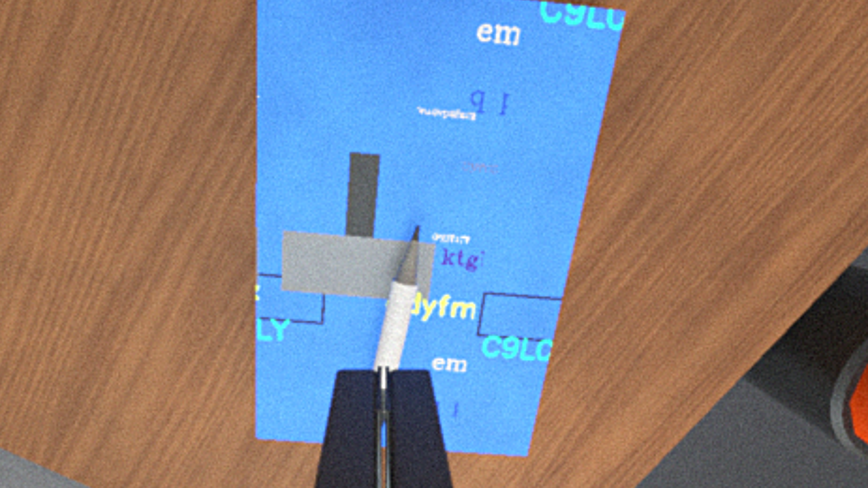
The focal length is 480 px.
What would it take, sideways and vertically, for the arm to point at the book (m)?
0.019 right and 0.051 up
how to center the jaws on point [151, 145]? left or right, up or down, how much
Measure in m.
0.099 left and 0.055 up
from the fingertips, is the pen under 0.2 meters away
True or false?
true
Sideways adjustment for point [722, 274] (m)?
0.162 right
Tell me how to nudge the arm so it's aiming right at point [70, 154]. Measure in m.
0.134 left and 0.051 up
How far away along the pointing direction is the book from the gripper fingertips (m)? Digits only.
0.095
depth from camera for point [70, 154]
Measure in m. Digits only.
0.205
